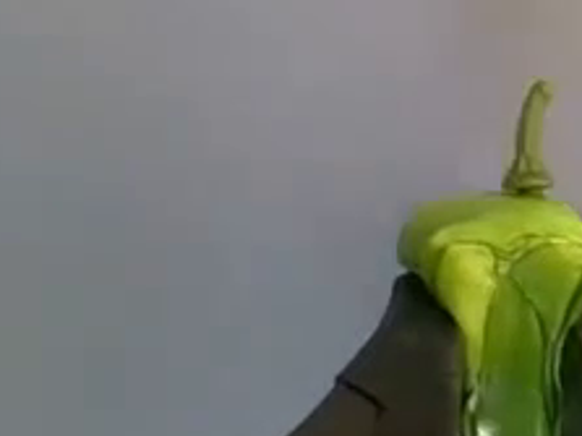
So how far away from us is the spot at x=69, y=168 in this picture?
14.8 centimetres
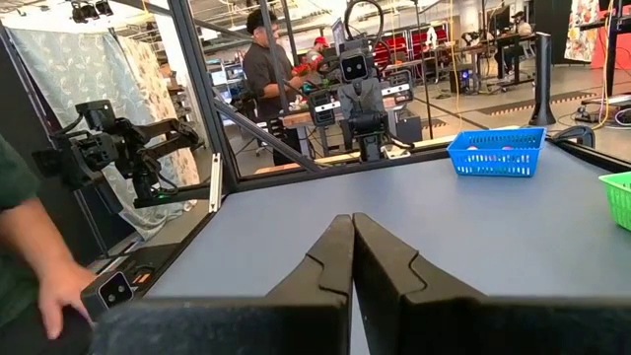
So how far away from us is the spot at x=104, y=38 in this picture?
282.2 centimetres
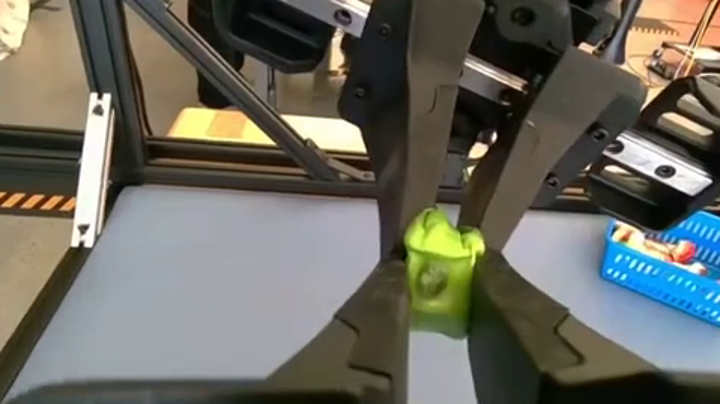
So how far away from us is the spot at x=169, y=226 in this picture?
50.8 centimetres
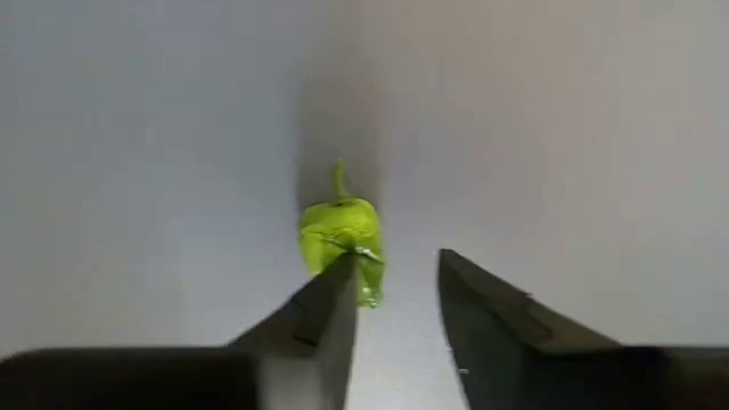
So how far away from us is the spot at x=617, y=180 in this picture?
13.9 centimetres
